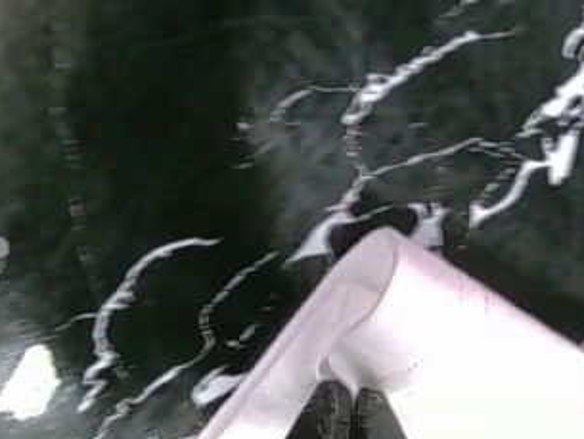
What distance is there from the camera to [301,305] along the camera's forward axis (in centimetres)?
14.1

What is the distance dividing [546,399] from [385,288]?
2.31 inches

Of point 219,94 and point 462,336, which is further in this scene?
point 462,336

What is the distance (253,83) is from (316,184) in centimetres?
2.1

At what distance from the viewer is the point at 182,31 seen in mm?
119

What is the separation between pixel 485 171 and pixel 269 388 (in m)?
0.059

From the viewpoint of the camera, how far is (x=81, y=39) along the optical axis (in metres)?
0.116

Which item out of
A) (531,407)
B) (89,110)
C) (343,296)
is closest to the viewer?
(89,110)

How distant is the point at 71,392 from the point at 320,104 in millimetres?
67

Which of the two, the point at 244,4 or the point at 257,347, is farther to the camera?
the point at 257,347

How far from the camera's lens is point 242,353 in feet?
0.463

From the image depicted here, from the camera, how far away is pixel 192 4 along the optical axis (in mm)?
118

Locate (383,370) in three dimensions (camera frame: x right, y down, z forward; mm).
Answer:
(19, 32, 154)

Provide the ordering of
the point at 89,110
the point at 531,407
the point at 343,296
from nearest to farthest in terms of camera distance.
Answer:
the point at 89,110 < the point at 343,296 < the point at 531,407

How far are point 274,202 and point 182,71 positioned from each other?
2.7cm

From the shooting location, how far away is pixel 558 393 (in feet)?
0.551

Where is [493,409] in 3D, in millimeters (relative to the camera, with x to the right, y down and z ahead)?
(47, 44, 166)

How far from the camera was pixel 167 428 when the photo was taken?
14.3 cm

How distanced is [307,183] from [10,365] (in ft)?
0.196

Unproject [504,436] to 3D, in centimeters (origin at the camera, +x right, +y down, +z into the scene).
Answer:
(5.1, 5.2, 17.1)

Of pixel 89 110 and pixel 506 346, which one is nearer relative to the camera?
pixel 89 110

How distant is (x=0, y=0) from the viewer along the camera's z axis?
112mm

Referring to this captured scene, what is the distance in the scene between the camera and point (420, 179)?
138 millimetres
